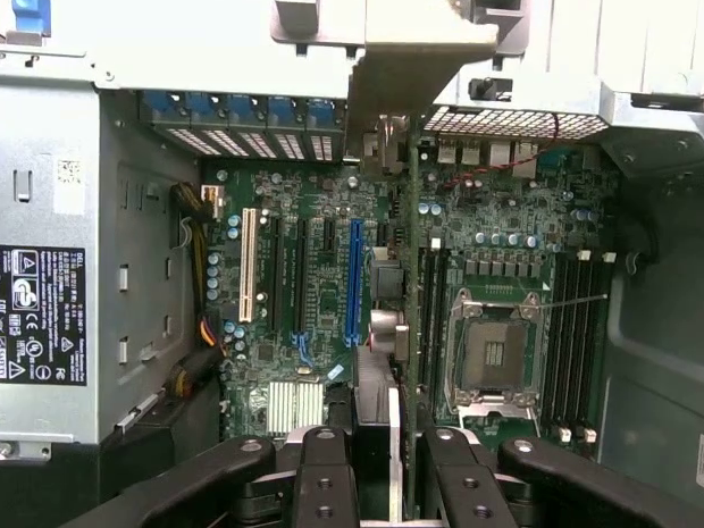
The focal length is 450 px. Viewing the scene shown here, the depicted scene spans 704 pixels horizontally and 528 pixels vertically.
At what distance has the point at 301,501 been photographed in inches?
3.08

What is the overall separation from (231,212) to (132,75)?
158 millimetres

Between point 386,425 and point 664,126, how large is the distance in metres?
0.209

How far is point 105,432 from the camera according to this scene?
8.49 inches

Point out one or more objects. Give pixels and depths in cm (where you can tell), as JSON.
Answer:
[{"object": "bare processor socket", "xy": [487, 355], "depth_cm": 35.9}, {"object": "gpu", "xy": [410, 72]}]

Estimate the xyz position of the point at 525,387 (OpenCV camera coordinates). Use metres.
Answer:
(0.141, 0.101, 0.361)

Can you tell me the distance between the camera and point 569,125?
27.8 centimetres

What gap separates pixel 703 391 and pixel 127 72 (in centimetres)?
35.7

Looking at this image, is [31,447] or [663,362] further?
[663,362]

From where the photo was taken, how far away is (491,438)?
0.365m

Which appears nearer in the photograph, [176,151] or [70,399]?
[70,399]

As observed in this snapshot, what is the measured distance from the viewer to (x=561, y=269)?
355 millimetres

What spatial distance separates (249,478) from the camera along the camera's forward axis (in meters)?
0.095

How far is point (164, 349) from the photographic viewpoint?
0.289 metres

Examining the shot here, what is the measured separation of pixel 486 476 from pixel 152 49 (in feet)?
0.670

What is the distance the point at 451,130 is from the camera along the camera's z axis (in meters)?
0.309

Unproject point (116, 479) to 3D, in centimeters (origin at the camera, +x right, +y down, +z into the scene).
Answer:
(-11.7, 10.7, 21.7)

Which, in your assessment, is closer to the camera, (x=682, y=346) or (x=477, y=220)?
(x=682, y=346)
